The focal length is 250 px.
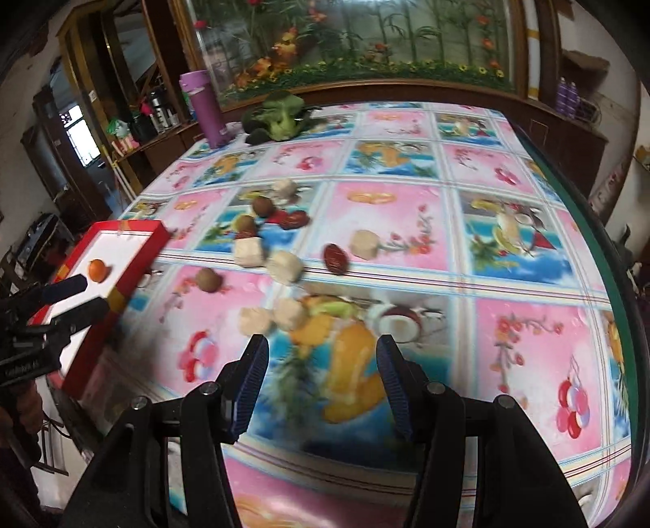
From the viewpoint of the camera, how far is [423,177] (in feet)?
0.871

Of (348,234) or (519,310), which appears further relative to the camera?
(348,234)

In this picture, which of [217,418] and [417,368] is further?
[417,368]

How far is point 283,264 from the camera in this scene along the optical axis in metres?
0.185

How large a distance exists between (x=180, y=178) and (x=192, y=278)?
336 millimetres

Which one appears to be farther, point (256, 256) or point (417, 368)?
point (256, 256)

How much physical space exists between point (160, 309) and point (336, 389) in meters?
0.186

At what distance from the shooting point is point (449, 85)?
2.616ft

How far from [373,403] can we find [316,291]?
0.094 m

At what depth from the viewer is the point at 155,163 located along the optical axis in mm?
1334

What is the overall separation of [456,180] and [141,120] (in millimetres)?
1859

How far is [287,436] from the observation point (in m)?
0.124

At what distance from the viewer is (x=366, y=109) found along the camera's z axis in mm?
445

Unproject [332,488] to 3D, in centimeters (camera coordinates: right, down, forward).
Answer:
(0.6, 11.5, 9.8)

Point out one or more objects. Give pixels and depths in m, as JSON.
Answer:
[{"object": "glossy fruit-print tablecloth", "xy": [447, 211], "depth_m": 0.222}]

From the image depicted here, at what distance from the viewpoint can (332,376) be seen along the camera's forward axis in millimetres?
146

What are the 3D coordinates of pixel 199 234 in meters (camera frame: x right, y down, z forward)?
(-0.149, -0.048, 0.276)

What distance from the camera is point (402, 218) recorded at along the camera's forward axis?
0.226m
